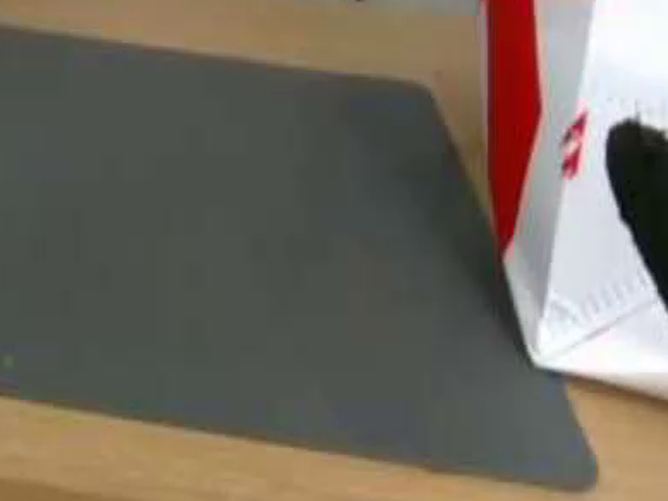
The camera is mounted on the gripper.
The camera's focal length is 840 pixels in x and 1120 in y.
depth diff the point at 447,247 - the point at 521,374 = 8.0 cm
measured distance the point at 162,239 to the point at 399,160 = 18.9 cm
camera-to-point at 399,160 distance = 55.9 cm
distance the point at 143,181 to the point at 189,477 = 19.8 cm
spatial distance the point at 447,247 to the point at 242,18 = 36.0 cm
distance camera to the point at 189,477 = 30.9 cm
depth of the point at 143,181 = 47.5 cm
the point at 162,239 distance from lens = 42.9 cm
